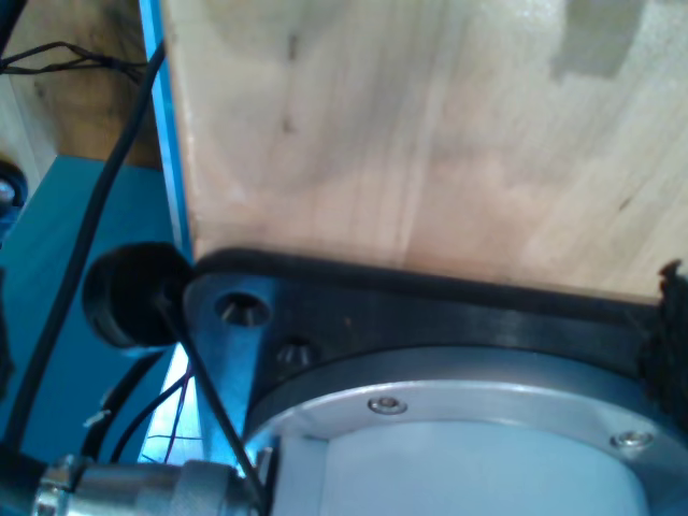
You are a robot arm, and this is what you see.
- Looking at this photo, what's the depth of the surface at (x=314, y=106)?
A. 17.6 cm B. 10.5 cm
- B
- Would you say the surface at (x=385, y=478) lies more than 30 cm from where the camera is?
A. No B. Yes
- A
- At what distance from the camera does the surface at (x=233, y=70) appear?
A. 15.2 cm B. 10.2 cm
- B
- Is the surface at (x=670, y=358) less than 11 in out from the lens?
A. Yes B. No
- A
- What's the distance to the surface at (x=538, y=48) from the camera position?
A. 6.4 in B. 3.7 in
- B
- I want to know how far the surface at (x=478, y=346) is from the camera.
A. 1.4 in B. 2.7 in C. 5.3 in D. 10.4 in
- C
